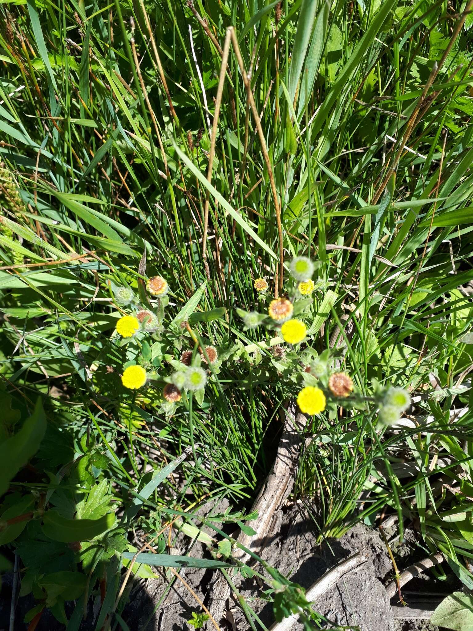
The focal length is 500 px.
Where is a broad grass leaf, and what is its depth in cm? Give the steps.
Location: (176, 561)
Endpoints: (123, 555), (232, 566)
Apparent span = √((232 − 123)² + (566 − 555)²) = 110 px
Physical span ≈ 6.5 cm
Depth = focal length × physical span / apparent span = 500 × 6.5 / 110 = 29.5 cm
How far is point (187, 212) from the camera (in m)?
0.347
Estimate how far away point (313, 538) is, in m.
0.342
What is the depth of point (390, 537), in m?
0.350
